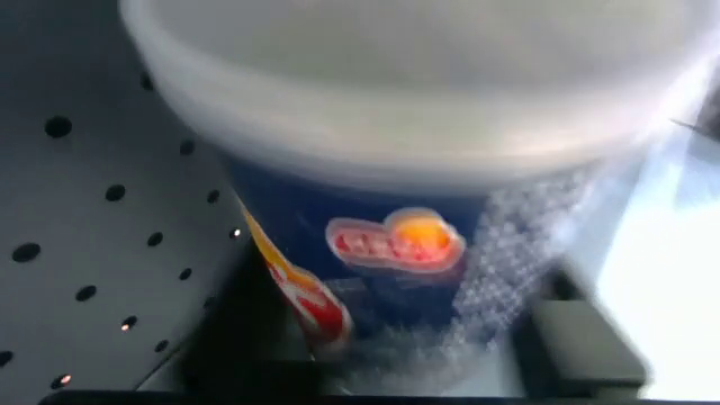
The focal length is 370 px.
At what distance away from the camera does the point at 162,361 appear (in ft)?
0.51

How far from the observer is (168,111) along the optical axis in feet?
0.34

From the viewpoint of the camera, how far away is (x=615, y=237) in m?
0.26

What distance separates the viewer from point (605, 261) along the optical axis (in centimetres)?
25.1

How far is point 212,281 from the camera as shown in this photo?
15.7 centimetres

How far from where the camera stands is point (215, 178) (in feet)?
0.43

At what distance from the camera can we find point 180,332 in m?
0.16

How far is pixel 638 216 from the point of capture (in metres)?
0.28
